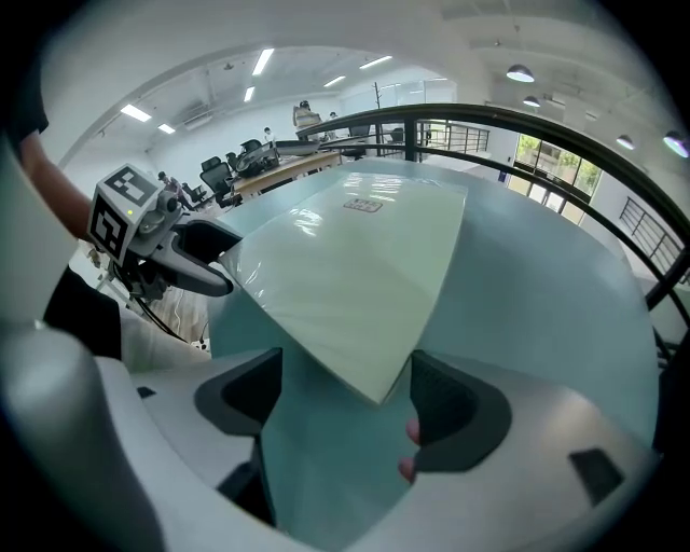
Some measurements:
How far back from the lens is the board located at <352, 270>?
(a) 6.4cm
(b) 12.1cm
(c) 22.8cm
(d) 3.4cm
(b) 12.1cm

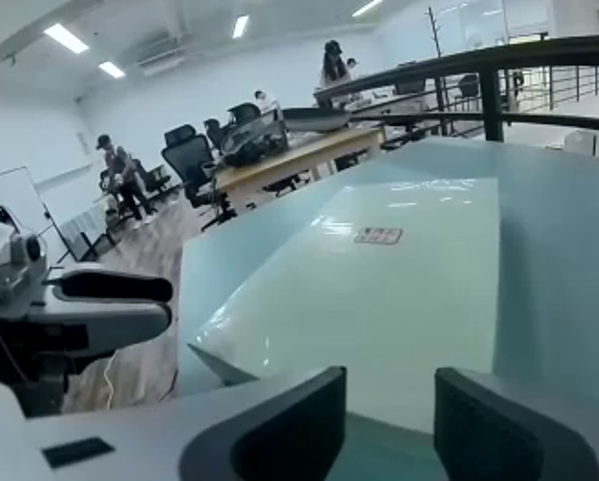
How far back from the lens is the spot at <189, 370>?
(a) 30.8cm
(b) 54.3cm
(a) 30.8cm

